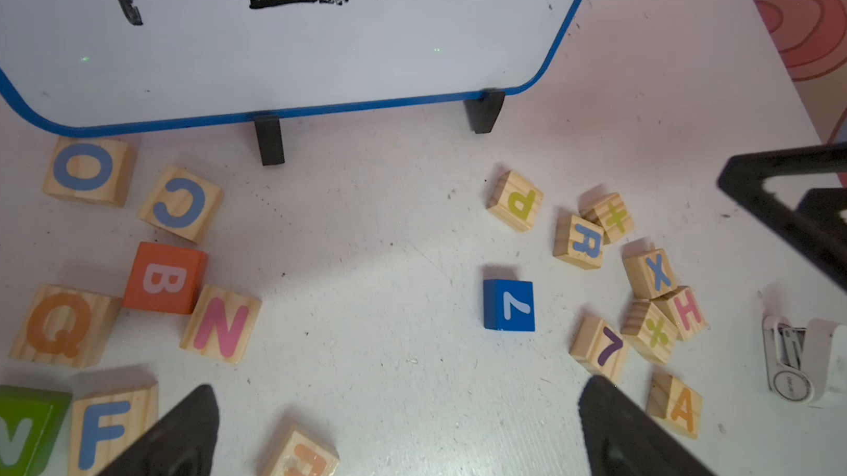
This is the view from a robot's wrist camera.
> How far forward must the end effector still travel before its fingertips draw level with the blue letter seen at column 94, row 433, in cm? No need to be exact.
3 cm
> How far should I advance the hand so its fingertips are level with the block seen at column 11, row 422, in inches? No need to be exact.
1 in
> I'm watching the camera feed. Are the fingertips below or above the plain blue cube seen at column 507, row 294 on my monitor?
Below
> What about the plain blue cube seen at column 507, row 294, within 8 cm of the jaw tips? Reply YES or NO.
NO
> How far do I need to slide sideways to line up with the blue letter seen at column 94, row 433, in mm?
127 mm to the left
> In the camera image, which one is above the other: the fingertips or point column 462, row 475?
The fingertips
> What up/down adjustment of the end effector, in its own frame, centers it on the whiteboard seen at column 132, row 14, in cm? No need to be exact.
9 cm up
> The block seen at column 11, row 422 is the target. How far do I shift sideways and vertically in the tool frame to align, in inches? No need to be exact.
6 in to the left; 2 in down
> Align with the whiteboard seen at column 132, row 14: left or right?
Left
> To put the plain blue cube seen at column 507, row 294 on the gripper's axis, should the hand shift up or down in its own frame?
Down
